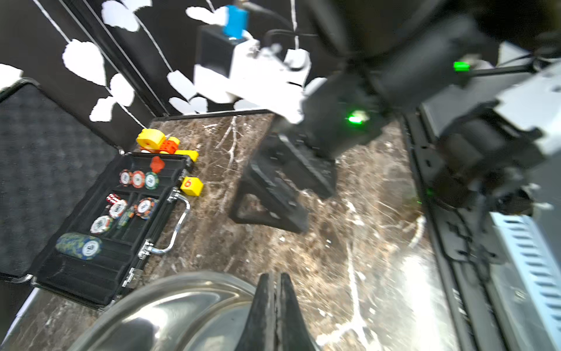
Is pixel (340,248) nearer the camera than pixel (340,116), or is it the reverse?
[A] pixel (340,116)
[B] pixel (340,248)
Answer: [A] pixel (340,116)
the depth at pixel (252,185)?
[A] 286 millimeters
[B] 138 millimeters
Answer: [B] 138 millimeters
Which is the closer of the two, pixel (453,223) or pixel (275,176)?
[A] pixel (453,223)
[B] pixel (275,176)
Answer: [B] pixel (275,176)
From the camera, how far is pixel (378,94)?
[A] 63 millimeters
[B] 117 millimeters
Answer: [B] 117 millimeters
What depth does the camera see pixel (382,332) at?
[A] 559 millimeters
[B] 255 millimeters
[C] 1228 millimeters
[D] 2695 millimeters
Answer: [B] 255 millimeters
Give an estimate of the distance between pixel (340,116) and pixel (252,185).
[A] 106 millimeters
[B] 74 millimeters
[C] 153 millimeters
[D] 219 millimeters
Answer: [B] 74 millimeters
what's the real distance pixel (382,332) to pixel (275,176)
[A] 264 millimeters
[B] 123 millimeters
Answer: [A] 264 millimeters
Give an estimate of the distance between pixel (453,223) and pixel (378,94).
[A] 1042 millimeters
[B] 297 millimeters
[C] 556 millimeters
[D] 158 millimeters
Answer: [B] 297 millimeters
